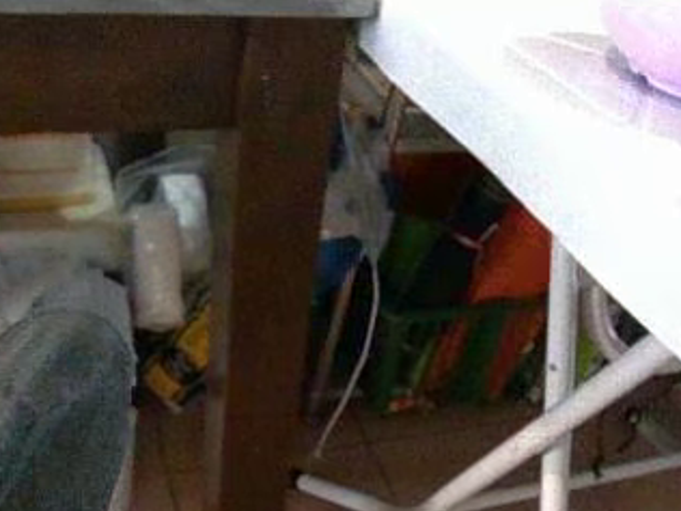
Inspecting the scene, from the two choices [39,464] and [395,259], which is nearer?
[39,464]

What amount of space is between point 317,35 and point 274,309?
0.206 m

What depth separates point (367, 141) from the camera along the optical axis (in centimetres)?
101.1

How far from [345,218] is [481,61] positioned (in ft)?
1.907

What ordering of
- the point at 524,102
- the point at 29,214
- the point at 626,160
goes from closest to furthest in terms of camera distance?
the point at 626,160
the point at 524,102
the point at 29,214

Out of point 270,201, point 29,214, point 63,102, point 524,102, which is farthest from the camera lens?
point 29,214

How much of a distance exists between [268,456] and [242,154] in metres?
0.286

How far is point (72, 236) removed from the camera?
1.035m

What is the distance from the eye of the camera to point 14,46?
0.481 meters

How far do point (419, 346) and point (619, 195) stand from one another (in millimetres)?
809

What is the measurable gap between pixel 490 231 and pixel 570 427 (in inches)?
15.44

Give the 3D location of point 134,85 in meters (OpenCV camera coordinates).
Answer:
(-0.119, -0.098, 0.520)

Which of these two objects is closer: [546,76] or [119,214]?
[546,76]

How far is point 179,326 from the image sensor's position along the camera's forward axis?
107.6 cm

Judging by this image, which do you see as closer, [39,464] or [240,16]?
[39,464]

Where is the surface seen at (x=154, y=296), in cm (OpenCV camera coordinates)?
(-21.9, 4.9, 104.2)

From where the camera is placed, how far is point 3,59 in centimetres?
48.3

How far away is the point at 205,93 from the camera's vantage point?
53.9 centimetres

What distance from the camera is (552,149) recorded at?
38.2 cm

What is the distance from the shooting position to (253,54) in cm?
52.7

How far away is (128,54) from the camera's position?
1.662 feet

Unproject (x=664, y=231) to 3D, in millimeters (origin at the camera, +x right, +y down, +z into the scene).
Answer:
(117, -8, 317)

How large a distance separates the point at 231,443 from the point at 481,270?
0.474 metres
